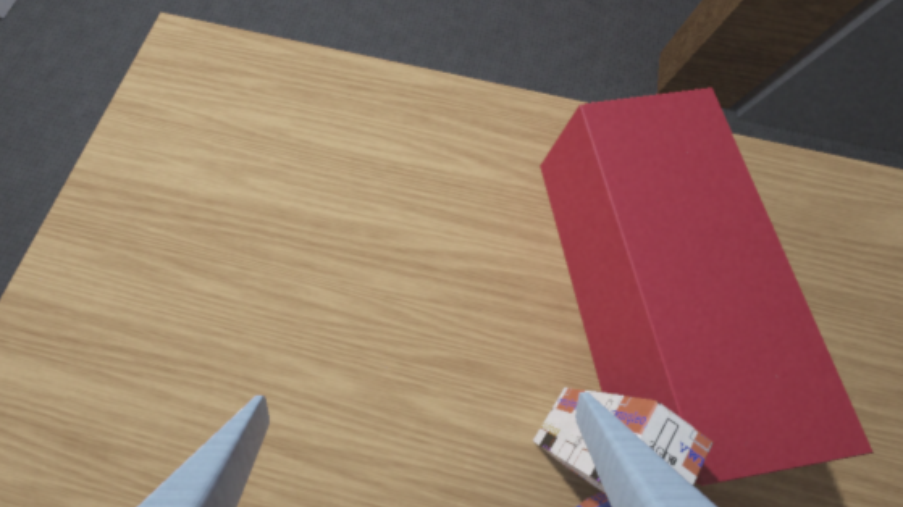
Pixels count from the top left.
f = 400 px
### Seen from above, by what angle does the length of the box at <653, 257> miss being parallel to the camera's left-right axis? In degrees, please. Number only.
80

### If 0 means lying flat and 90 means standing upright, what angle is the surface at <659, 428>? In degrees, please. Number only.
0

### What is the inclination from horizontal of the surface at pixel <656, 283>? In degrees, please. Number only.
0

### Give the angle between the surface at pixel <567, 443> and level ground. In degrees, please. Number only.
90

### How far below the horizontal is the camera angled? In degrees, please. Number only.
74

